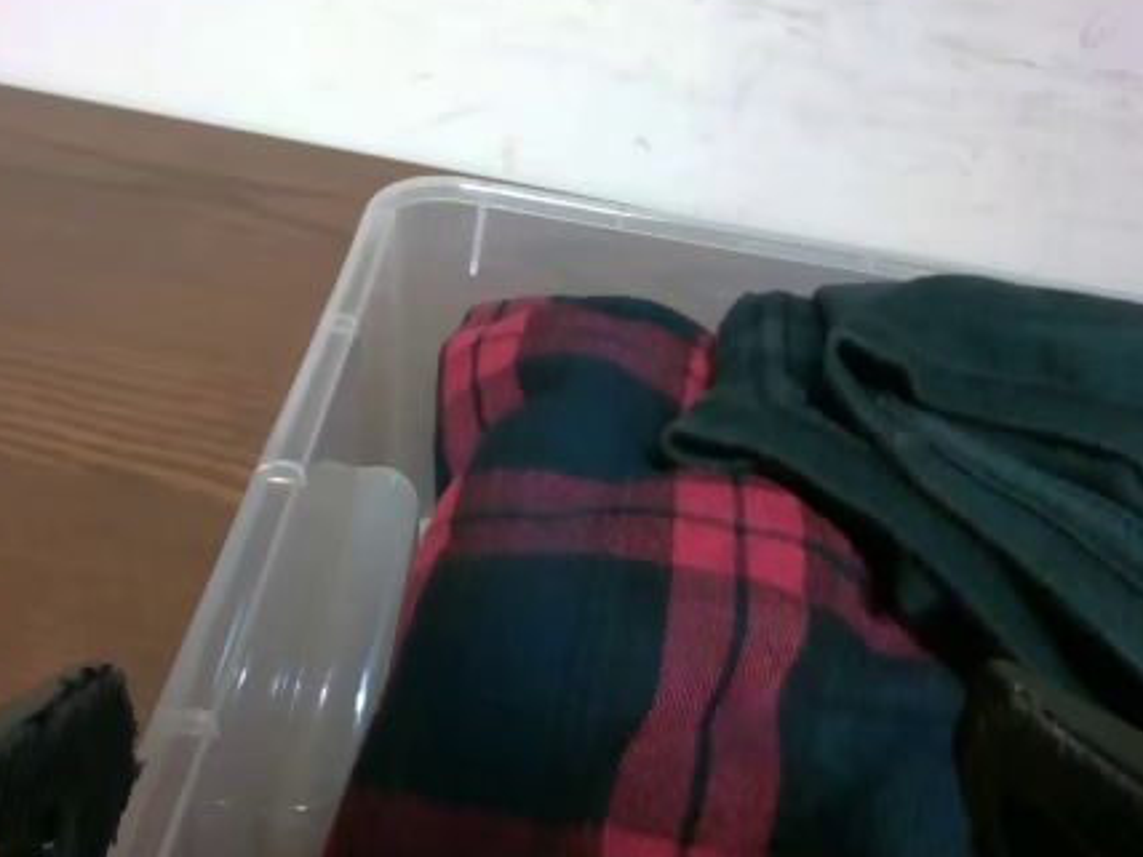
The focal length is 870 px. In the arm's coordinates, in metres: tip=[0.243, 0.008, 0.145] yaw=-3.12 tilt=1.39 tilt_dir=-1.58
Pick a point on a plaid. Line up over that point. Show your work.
Plaid: at (658, 642)
Spot straight below the gripper: below the picture
Error right in the picture ~ 0.030 m
Error up in the picture ~ 0.042 m
Picture right, in the arm's axes = (cos(yaw), sin(yaw)) = (cos(-3.12), sin(-3.12)) = (-1.000, -0.022)
Picture up, in the arm's axes = (-sin(yaw), cos(yaw)) = (0.022, -1.000)
Move = error right * picture right + error up * picture up = 0.030 * (-1.000, -0.022) + 0.042 * (0.022, -1.000) = (-0.029, -0.043) m
Goal = tip + move = (0.243, 0.008) + (-0.029, -0.043) = (0.214, -0.035) m
Distance to move = sqrt((-0.029)**2 + (-0.043)**2) = 0.052 m
Lined up already (within 0.02 m)? 0.052 >= 0.02, so no
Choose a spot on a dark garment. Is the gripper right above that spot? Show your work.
Dark garment: at (1058, 468)
Spot straight below the gripper: below the picture
Error right in the picture ~ 0.105 m
Error up in the picture ~ 0.070 m
Picture right, in the arm's axes = (cos(yaw), sin(yaw)) = (cos(-3.12), sin(-3.12)) = (-1.000, -0.022)
Picture up, in the arm's axes = (-sin(yaw), cos(yaw)) = (0.022, -1.000)
Move = error right * picture right + error up * picture up = 0.105 * (-1.000, -0.022) + 0.070 * (0.022, -1.000) = (-0.103, -0.072) m
Goal = tip + move = (0.243, 0.008) + (-0.103, -0.072) = (0.140, -0.064) m
Distance to move = sqrt((-0.103)**2 + (-0.072)**2) = 0.126 m
Lined up (within 0.02 m)? 0.126 >= 0.02, so no
